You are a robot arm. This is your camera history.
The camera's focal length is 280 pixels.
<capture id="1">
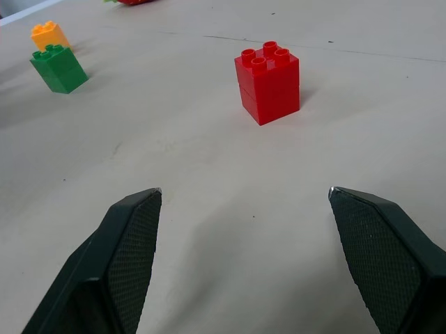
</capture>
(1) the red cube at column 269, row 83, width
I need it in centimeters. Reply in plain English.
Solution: A gripper closing on the red cube at column 269, row 83 needs an opening of about 3.9cm.
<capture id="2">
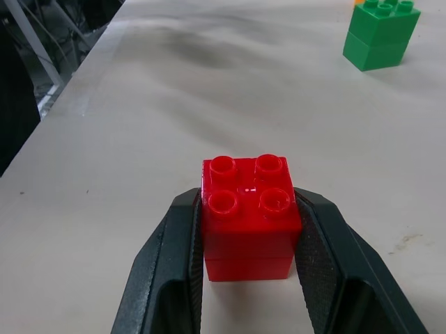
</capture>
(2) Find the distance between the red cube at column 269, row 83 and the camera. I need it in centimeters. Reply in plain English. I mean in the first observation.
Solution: The camera sees the red cube at column 269, row 83 at a depth of 16.2cm.
